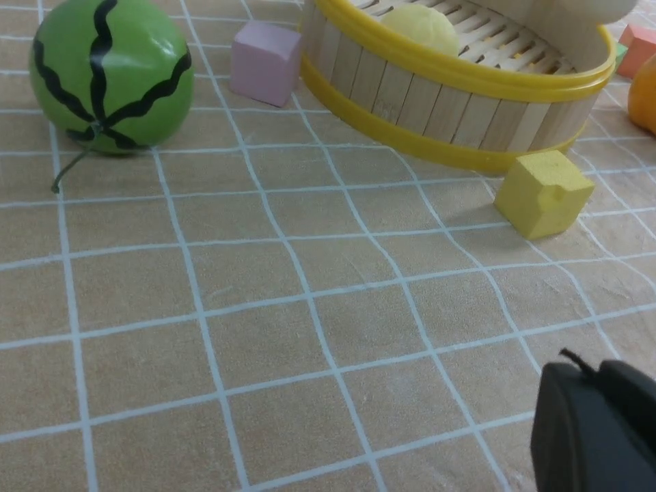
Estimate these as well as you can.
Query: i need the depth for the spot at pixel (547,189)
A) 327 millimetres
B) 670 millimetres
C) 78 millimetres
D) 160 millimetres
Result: A) 327 millimetres
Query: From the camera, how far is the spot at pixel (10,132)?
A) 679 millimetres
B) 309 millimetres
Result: B) 309 millimetres
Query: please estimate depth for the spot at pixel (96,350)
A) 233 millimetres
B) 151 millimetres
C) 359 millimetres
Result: A) 233 millimetres
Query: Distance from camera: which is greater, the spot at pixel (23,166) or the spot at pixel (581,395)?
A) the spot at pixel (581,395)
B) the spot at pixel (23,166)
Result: B) the spot at pixel (23,166)
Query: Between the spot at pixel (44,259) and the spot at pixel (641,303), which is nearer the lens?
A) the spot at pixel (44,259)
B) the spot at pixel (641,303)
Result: A) the spot at pixel (44,259)
